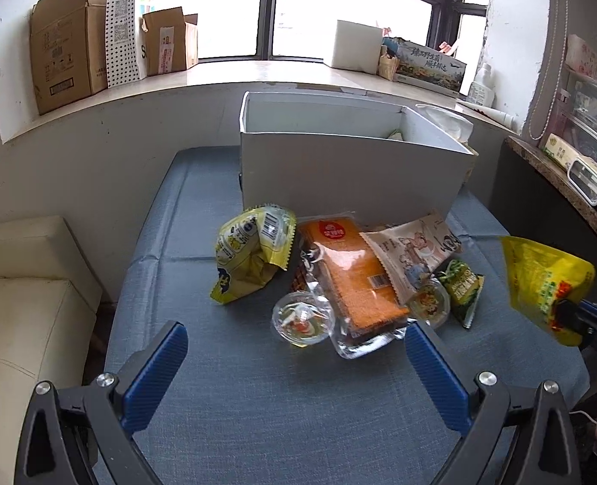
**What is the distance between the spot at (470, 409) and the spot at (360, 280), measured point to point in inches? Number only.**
6.5

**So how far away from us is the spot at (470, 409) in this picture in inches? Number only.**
2.2

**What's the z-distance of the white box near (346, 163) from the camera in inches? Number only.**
10.4

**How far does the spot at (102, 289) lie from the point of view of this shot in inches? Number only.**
27.9

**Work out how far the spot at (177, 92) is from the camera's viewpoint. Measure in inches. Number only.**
15.5

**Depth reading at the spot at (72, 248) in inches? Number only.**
21.2

